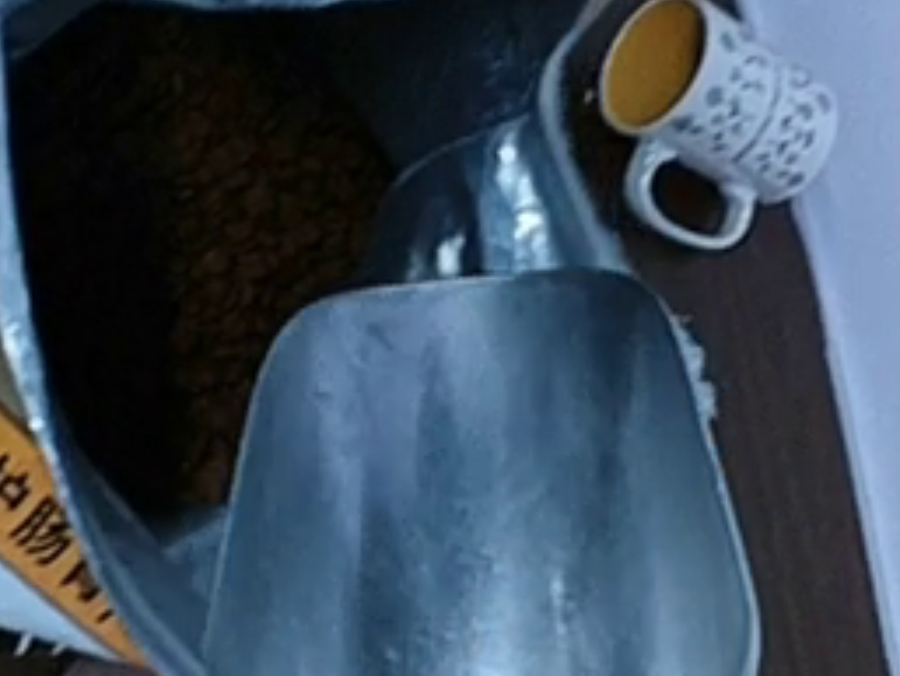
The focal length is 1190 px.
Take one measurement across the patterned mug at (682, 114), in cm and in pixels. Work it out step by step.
Actual size ≈ 13.4 cm
Edge pixels: (606, 55), (788, 197)
Apparent size = √((788 - 606)² + (197 - 55)²) = 231 px
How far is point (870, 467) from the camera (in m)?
0.741
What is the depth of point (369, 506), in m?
0.141
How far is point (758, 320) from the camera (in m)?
0.709
